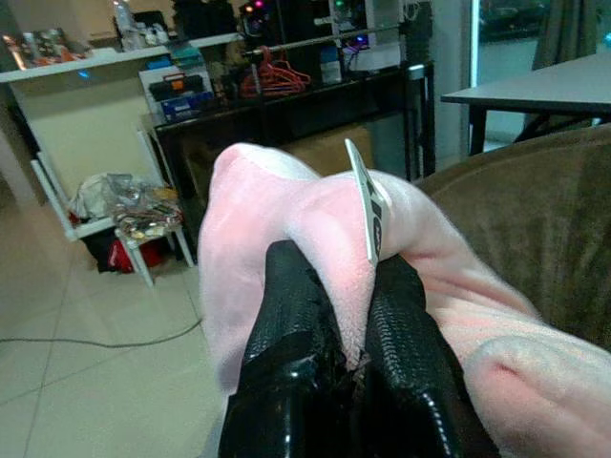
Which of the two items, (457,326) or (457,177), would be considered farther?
(457,177)

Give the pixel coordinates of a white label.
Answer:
[367, 216]

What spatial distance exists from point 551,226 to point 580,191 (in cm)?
5.9

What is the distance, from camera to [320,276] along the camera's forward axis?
0.07 meters

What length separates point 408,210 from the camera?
10.0 cm

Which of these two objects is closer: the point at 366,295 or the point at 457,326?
the point at 366,295

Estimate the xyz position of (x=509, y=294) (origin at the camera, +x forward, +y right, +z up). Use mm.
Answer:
(127, 67, -23)

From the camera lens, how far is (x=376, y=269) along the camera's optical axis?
2.95 inches

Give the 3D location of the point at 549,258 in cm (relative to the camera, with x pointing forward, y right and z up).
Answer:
(54.8, 34.6, -4.8)

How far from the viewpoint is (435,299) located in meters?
0.11

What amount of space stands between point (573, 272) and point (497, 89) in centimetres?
57.4

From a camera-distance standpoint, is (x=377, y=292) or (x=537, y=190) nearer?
(x=377, y=292)

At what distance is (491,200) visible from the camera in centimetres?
58.3

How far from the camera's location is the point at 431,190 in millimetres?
628

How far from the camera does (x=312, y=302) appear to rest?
0.214ft

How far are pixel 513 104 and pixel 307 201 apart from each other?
2.933 feet

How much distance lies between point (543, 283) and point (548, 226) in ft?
0.27

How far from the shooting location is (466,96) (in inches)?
36.03
